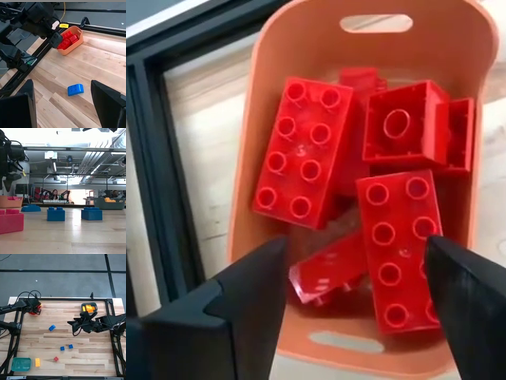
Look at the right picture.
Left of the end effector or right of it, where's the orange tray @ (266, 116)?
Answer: For the orange tray @ (266, 116), it's left.
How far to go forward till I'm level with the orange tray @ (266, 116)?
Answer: 70 millimetres.
